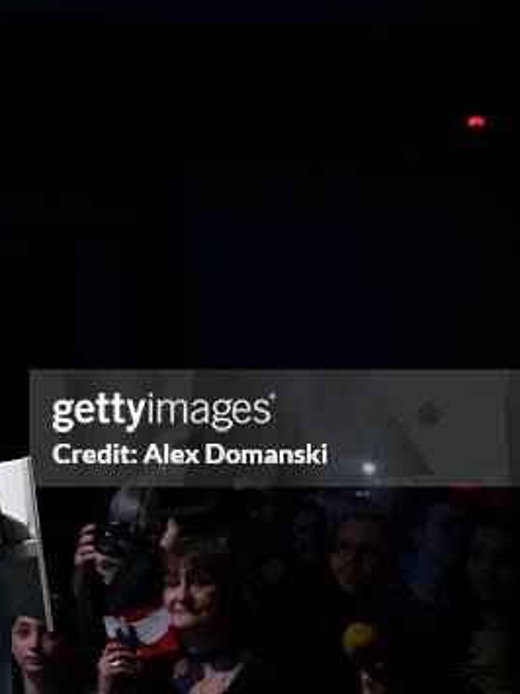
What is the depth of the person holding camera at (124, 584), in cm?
750.1
